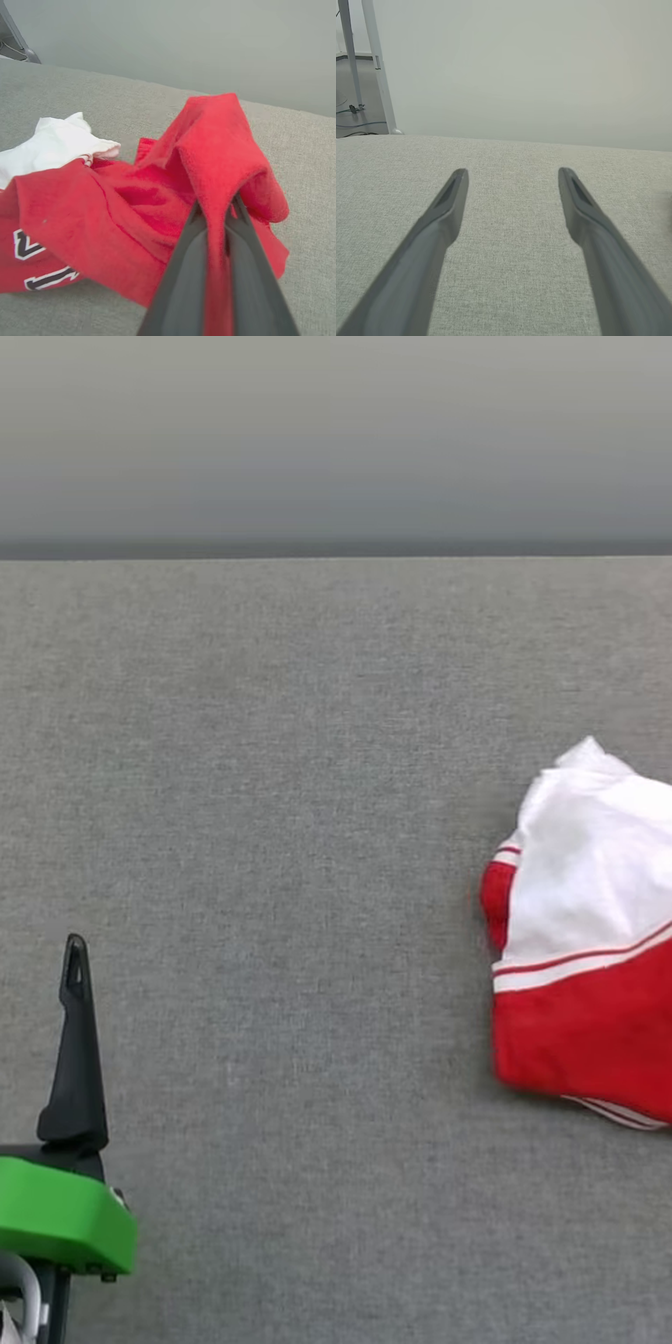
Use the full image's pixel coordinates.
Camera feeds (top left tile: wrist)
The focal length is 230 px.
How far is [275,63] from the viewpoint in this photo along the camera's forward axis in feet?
1.562

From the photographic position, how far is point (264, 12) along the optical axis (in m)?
0.414

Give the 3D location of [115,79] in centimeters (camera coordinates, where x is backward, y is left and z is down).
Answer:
(-46.5, 10.0, -17.1)

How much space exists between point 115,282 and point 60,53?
0.850 m

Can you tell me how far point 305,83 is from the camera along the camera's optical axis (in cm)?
47.2

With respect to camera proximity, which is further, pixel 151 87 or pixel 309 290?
pixel 151 87

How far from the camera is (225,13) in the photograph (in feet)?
1.482

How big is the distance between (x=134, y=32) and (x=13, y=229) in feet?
1.843

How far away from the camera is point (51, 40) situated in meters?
0.761

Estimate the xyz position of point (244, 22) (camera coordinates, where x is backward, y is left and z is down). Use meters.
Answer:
(-0.447, -0.154, -0.301)

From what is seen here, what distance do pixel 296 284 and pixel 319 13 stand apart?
17.97 inches

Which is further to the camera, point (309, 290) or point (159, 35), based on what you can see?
point (159, 35)

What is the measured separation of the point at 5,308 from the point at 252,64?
0.570 metres

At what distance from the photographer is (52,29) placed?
2.375 feet

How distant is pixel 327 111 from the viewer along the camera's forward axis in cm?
49.3

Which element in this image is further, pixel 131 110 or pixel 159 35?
pixel 159 35

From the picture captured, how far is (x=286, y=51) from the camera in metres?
0.446

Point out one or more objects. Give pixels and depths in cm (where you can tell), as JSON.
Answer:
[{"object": "white sleeve", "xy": [47, 144], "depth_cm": 26.8}, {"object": "garment", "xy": [99, 210]}, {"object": "letters", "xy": [27, 252], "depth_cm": 18.0}]
